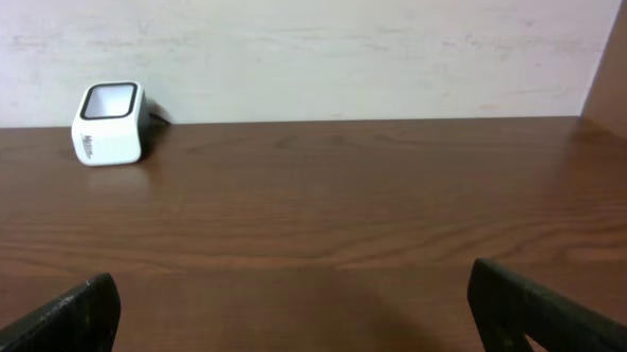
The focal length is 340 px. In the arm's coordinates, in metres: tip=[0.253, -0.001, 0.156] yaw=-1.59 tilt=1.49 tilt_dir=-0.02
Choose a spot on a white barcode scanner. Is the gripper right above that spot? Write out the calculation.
White barcode scanner: at (111, 122)
Spot straight below the gripper: below the picture
Offset right in the picture: about -0.239 m
Offset up in the picture: about 0.369 m
Picture right, in the arm's axes = (cos(yaw), sin(yaw)) = (cos(-1.59), sin(-1.59)) = (-0.019, -1.000)
Picture up, in the arm's axes = (-sin(yaw), cos(yaw)) = (1.000, -0.019)
Move = offset right * picture right + offset up * picture up = -0.239 * (-0.019, -1.000) + 0.369 * (1.000, -0.019) = (0.374, 0.232) m
Goal = tip + move = (0.253, -0.001) + (0.374, 0.232) = (0.627, 0.231) m
Distance to move = sqrt(0.374^2 + 0.232^2) = 0.440 m
Lined up (within 0.02 m)? 0.440 >= 0.02, so no
